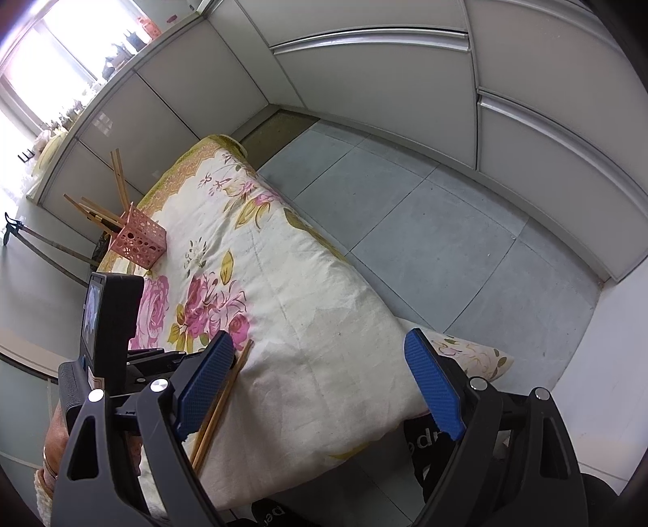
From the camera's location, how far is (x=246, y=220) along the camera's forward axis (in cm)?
32.9

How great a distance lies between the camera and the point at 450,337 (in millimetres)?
222

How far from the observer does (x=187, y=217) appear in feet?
1.39

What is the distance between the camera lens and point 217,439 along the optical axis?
203 mm

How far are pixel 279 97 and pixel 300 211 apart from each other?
0.68m

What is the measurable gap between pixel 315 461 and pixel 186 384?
15.8cm

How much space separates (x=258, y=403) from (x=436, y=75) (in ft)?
1.90

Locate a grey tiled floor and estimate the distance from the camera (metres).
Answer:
(425, 211), 0.577 metres

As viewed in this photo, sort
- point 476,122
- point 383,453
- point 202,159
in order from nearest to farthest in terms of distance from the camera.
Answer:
point 476,122, point 383,453, point 202,159

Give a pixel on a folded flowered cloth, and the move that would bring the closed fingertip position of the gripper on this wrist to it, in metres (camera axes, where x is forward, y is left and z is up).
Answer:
(470, 352), offset (0.059, -0.136, -0.041)

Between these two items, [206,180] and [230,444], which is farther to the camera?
[206,180]

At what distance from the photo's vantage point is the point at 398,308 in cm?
51.3

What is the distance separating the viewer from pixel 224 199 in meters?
0.38

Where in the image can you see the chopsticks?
(220,401)

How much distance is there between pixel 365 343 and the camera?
19.1 cm

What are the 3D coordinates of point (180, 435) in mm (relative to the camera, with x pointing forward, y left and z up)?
(55, 43, -51)

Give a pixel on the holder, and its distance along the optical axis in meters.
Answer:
[139, 237], 0.364 meters

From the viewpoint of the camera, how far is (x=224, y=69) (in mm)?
850

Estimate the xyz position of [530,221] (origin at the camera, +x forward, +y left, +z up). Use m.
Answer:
(0.437, -0.513, 0.115)

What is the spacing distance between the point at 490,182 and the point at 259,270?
532mm

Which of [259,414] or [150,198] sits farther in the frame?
[150,198]
